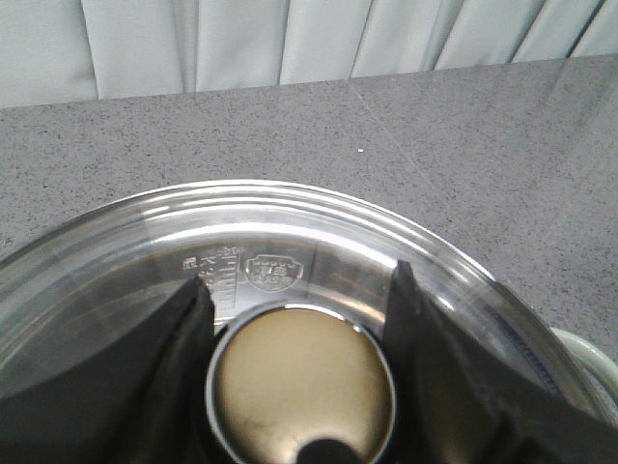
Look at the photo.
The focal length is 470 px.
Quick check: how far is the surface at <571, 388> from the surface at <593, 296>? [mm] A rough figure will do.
Around 270 millimeters
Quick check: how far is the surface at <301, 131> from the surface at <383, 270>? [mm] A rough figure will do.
Around 303 millimeters
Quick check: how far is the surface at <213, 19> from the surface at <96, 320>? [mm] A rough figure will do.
Around 356 millimeters
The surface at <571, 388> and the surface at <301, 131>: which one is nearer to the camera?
The surface at <571, 388>
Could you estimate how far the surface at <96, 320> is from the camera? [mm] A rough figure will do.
Around 172 millimeters
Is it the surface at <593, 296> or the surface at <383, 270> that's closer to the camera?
The surface at <383, 270>
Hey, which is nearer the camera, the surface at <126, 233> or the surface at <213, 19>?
The surface at <126, 233>
